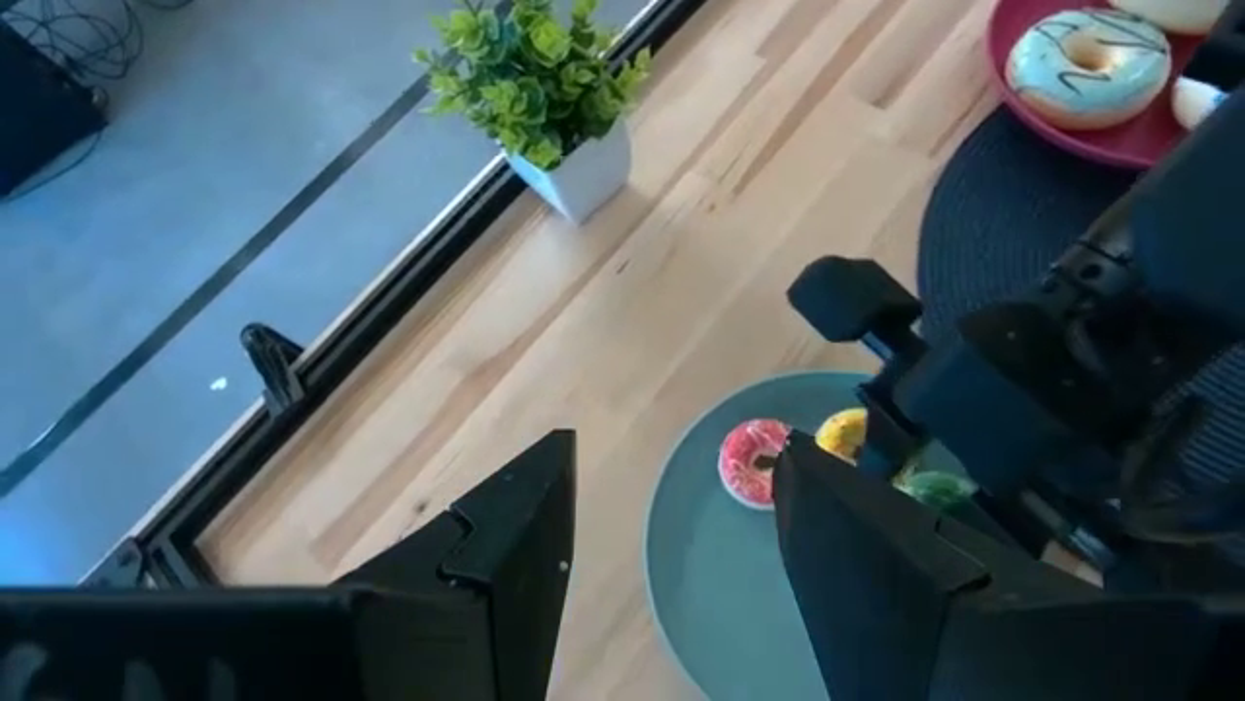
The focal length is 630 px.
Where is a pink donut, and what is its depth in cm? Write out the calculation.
Location: (753, 441)
Opposite edges: (741, 503), (758, 419)
Size in the image = sqrt((758 - 741)**2 + (503 - 419)**2) = 86 px
Actual size ~ 4.6 cm
Distance from the camera = focal length * actual size / size in the image = 630 * 4.6 / 86 = 33.7 cm
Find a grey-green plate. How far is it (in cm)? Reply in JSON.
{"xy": [720, 590], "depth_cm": 32.8}
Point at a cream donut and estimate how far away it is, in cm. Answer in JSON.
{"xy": [1092, 57], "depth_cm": 38.5}
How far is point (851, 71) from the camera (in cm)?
46.8
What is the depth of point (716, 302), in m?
0.409
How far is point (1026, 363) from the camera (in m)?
0.194
